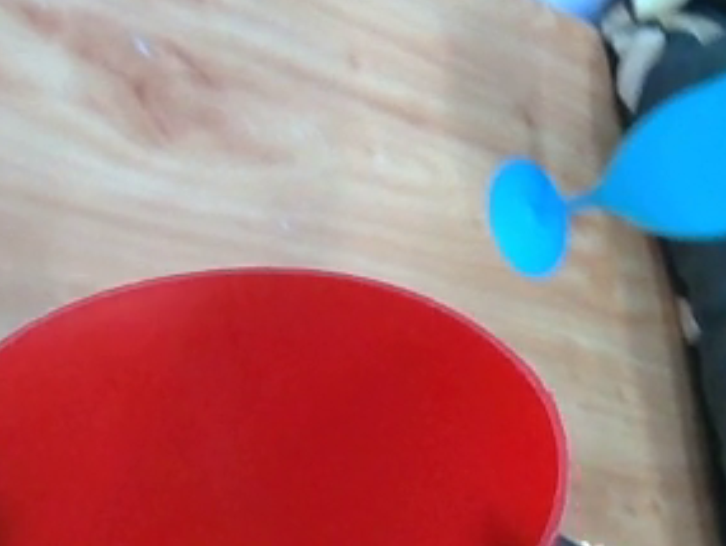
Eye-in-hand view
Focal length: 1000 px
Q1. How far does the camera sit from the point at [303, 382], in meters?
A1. Roughly 0.159 meters.

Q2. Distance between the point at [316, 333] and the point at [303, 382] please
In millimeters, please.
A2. It comes to 9 millimeters.

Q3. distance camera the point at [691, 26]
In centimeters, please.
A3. The depth is 73.2 centimeters.

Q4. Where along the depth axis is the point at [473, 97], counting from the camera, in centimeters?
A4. It's roughly 64.5 centimeters from the lens.

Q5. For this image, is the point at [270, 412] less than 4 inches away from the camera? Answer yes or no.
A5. No

